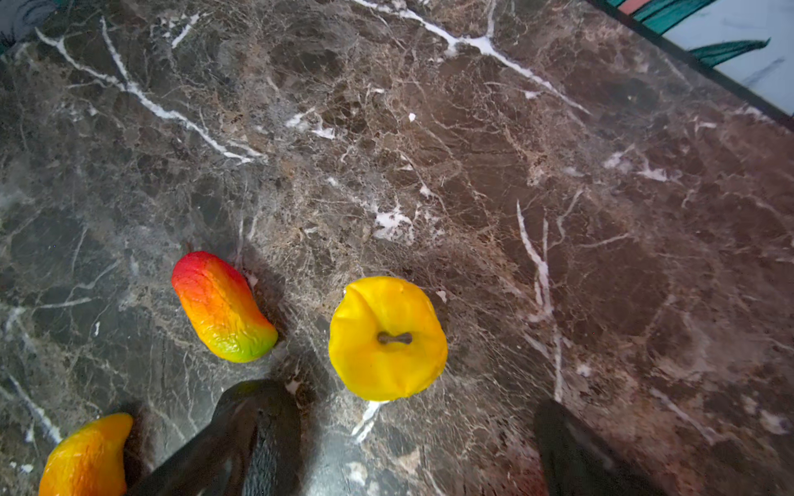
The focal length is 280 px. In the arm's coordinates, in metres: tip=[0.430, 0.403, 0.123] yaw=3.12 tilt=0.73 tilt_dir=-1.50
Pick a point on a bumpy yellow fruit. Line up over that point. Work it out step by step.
Bumpy yellow fruit: at (387, 345)
Where the gripper would land: (397, 392)
Offset right in the image ≈ -0.005 m
Offset up in the image ≈ 0.019 m
Image right, in the arm's axes = (cos(yaw), sin(yaw)) = (cos(3.12), sin(3.12)) = (-1.000, 0.022)
Image up, in the arm's axes = (-sin(yaw), cos(yaw)) = (-0.022, -1.000)
Move = offset right × image right + offset up × image up = -0.005 × (-1.000, 0.022) + 0.019 × (-0.022, -1.000) = (0.005, -0.019) m
Goal = tip + move = (0.430, 0.403) + (0.005, -0.019) = (0.435, 0.384) m
Distance to move = √(0.005² + (-0.019)²) = 0.01965 m
Lined up before the move (within 0.02 m)? 0.01965 < 0.02, so yes
